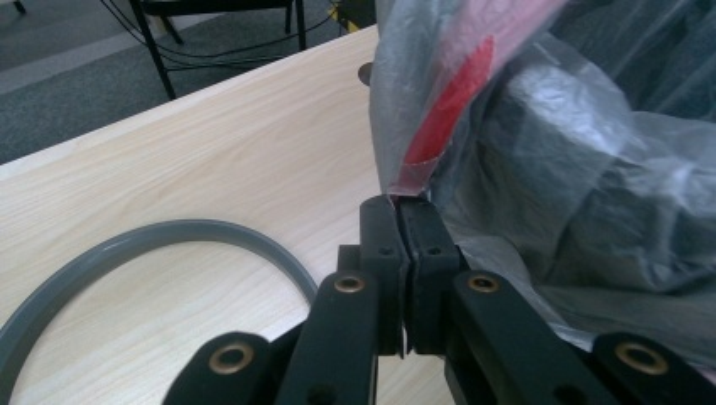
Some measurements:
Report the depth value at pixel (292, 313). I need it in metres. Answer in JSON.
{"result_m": 0.310}

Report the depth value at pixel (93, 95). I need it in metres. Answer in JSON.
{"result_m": 1.236}

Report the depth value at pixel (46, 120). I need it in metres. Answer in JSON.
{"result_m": 1.169}

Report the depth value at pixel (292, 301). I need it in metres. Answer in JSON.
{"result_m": 0.315}

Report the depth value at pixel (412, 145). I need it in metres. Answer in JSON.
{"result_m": 0.095}

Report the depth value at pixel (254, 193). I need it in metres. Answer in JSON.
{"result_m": 0.364}

